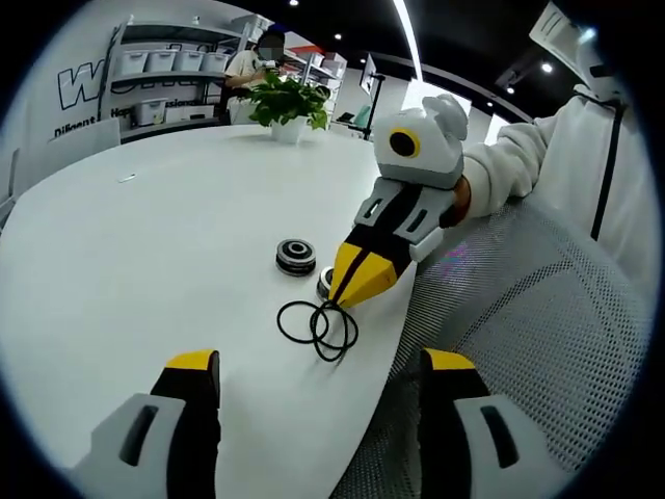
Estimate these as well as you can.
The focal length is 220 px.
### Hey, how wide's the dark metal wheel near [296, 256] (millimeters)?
It measures about 40mm.

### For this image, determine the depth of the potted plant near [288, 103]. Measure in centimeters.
Roughly 69.9cm.

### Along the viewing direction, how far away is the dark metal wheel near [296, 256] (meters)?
0.221m from the camera.

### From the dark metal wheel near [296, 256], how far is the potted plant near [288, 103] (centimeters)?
Roughly 76.6cm in a straight line.

